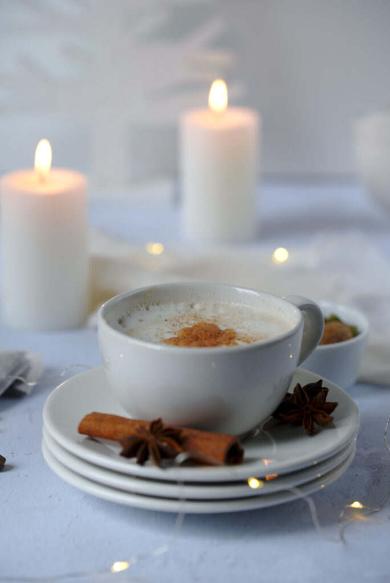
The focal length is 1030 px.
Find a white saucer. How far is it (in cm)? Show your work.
Position in the image: (256, 451)
Opposite edges: (45, 422), (346, 443)
Size in the image = sqrt((346 - 45)**2 + (443 - 422)**2) = 302 px
True size ~ 14.5 cm
Depth = focal length * true size / size in the image = 1030 * 14.5 / 302 = 49.5 cm
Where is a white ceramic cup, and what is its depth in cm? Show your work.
Position in the image: (206, 370)
Opposite edges: (104, 368), (315, 347)
Size in the image = sqrt((315 - 104)**2 + (368 - 347)**2) = 212 px
True size ~ 10.0 cm
Depth = focal length * true size / size in the image = 1030 * 10.0 / 212 = 48.6 cm
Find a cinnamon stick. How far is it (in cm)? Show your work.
Position in the image: (191, 438)
Opposite edges: (80, 421), (243, 453)
Size in the image = sqrt((243 - 80)**2 + (453 - 421)**2) = 166 px
True size ~ 7.7 cm
Depth = focal length * true size / size in the image = 1030 * 7.7 / 166 = 47.8 cm
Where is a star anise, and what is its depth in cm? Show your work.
Position in the image: (153, 443)
Opposite edges: (122, 450), (185, 438)
Size in the image = sqrt((185 - 122)**2 + (450 - 438)**2) = 64 px
True size ~ 2.9 cm
Depth = focal length * true size / size in the image = 1030 * 2.9 / 64 = 46.7 cm
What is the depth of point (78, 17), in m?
1.227
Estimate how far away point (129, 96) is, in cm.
126.4
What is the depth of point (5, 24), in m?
1.238
